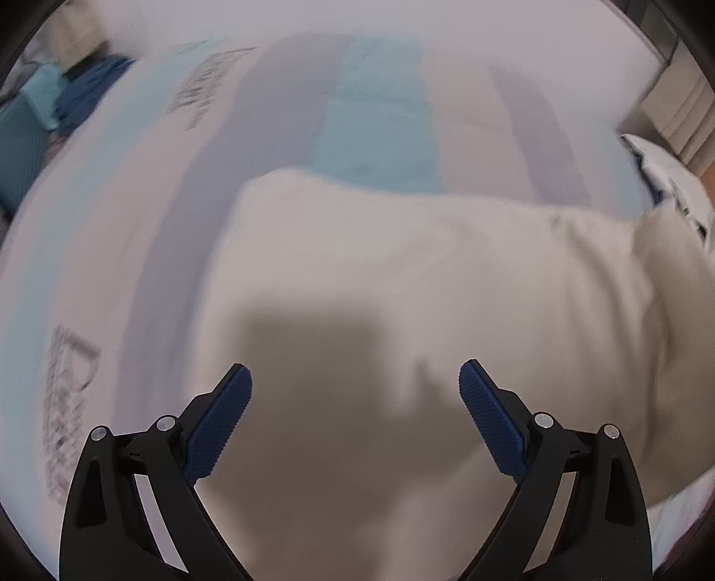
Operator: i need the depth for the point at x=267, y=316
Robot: 17 centimetres.
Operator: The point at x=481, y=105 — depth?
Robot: 34 centimetres.
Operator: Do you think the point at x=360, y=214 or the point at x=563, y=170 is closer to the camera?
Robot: The point at x=360, y=214.
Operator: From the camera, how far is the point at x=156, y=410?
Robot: 14 centimetres.
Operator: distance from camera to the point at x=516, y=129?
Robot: 33 centimetres.
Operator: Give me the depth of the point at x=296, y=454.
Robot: 14 centimetres.
